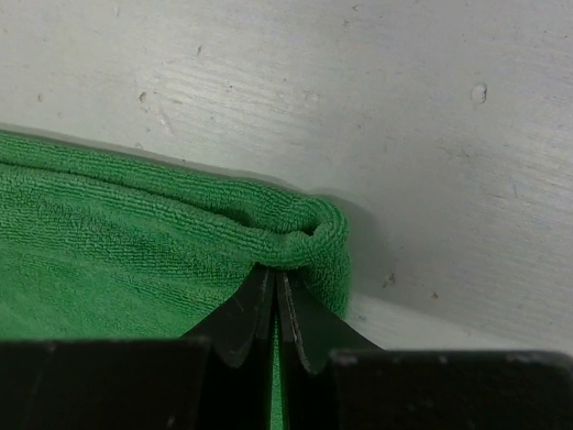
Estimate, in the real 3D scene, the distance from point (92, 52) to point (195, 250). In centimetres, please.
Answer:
7.2 centimetres.
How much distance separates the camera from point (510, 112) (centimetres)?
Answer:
11.0 centimetres.
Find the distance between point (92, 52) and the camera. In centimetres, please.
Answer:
13.8 centimetres.
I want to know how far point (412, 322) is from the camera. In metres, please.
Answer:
0.151 metres.
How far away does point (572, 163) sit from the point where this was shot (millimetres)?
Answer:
111 millimetres.
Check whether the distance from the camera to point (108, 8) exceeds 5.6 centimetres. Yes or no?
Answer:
Yes.
